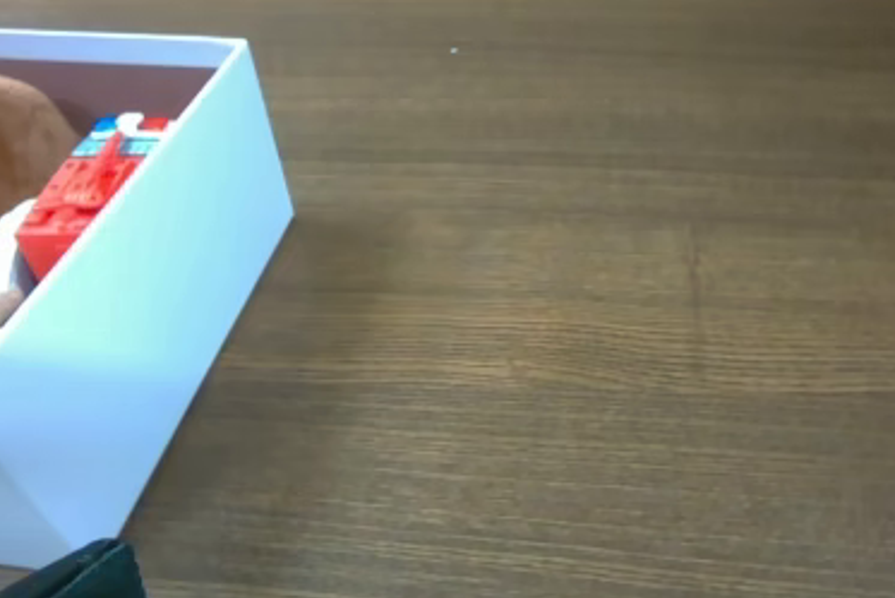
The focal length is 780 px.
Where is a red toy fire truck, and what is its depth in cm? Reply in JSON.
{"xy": [104, 159], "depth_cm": 29.5}
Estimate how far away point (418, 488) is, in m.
0.271
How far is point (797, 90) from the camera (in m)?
0.463
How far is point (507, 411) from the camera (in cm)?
29.5
